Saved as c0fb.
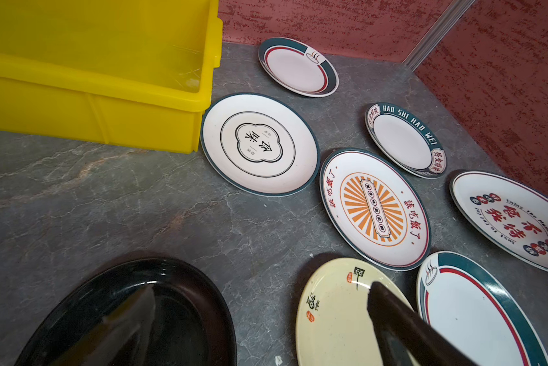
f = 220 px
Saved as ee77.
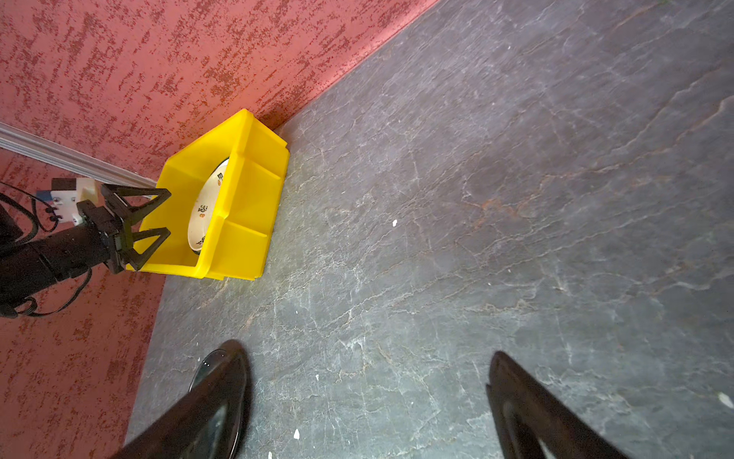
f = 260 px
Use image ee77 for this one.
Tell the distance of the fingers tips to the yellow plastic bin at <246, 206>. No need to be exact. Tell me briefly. Close to 0.34m.
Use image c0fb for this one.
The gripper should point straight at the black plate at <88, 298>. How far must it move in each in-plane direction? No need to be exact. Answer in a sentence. Translate 0.14m left and 0.08m down.
